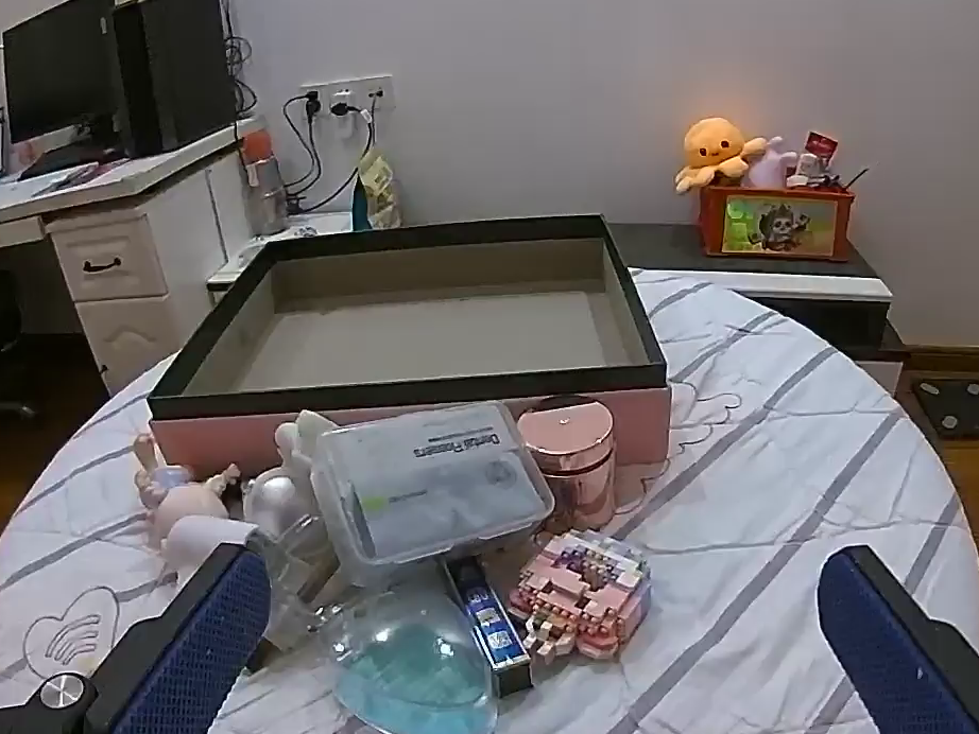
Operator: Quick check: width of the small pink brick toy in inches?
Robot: 2.2 in.
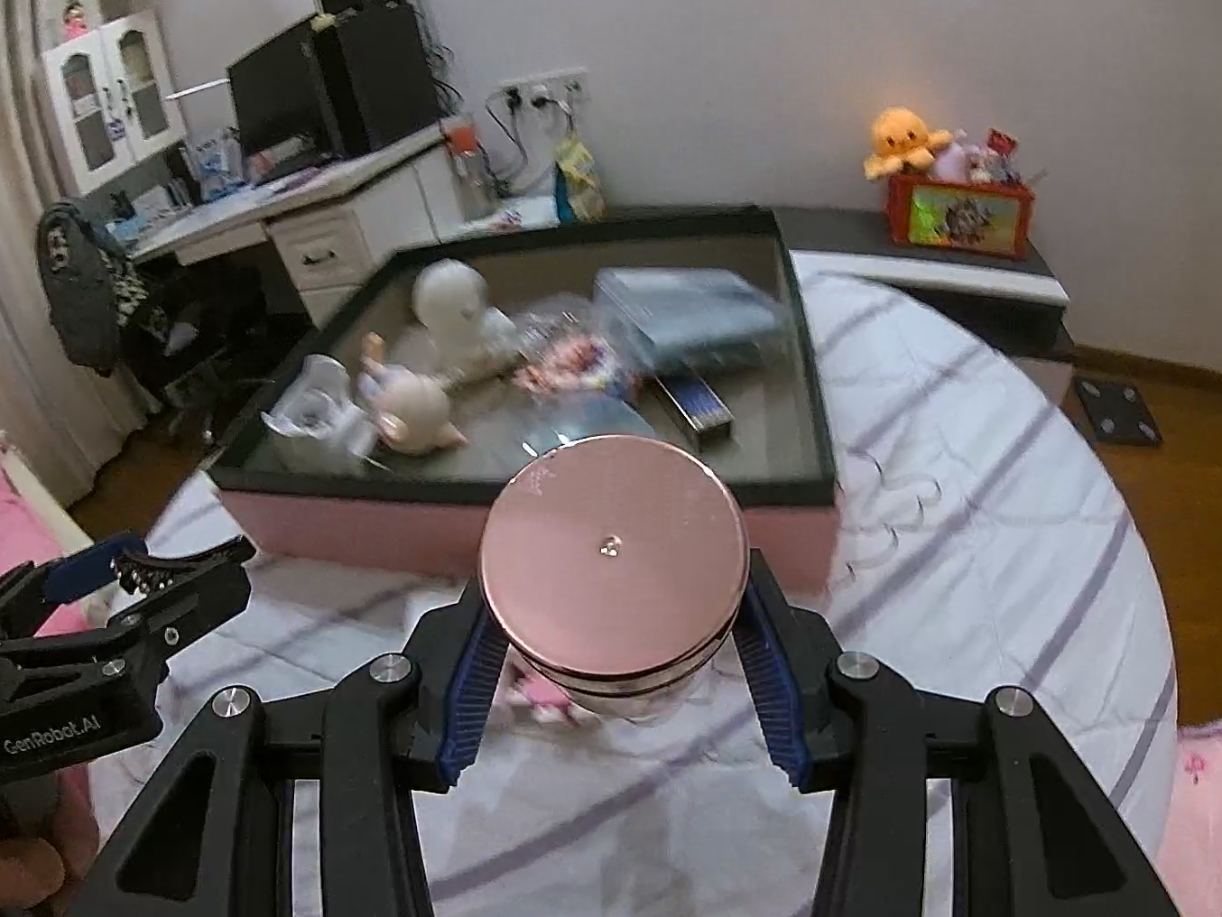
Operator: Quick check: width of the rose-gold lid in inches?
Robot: 1.8 in.
